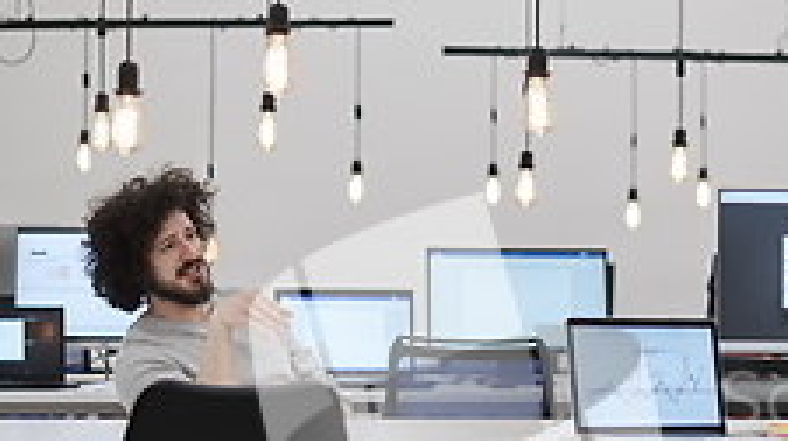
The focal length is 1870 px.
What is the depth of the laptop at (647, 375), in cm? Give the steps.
Endpoints: (569, 375), (721, 375)
Physical size ≈ 30.2 cm
Size in the image = 721 − 569 = 152 px
Depth = focal length × physical size ÷ size in the image = 1870 × 30.2 ÷ 152 = 371.5 cm
